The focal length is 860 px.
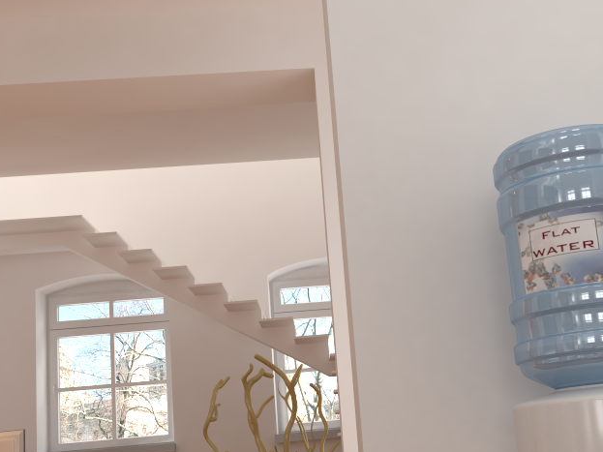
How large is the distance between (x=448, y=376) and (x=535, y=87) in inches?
32.9

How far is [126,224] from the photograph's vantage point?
8.94m

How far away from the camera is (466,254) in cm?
224

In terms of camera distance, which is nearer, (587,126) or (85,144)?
(587,126)

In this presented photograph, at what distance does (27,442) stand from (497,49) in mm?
7284

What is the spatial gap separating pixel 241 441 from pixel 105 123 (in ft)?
11.2

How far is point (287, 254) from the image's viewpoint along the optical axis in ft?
28.9

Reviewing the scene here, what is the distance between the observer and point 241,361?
8.55 meters

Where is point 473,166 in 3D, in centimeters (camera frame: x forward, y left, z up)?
(230, -46, 16)

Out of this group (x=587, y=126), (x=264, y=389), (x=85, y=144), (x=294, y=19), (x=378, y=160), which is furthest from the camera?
(x=264, y=389)

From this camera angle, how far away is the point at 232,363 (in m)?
8.55

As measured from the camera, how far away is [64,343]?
10.8 m

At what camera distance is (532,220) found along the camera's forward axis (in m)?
1.88

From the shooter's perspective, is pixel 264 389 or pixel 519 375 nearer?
pixel 519 375

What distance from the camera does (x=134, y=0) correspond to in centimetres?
501

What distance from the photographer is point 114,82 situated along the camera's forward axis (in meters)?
5.10

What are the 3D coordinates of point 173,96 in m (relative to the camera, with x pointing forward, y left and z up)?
(5.33, 0.77, 0.78)

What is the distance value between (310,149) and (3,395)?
3.88m

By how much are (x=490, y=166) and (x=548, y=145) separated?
0.43 m

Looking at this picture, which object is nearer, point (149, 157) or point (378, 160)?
point (378, 160)

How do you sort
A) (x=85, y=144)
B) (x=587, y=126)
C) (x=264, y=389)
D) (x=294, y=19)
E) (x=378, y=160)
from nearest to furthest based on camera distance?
(x=587, y=126) → (x=378, y=160) → (x=294, y=19) → (x=85, y=144) → (x=264, y=389)

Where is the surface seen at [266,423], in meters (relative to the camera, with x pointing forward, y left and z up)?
(8.39, 0.34, -1.94)

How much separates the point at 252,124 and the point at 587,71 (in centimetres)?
473
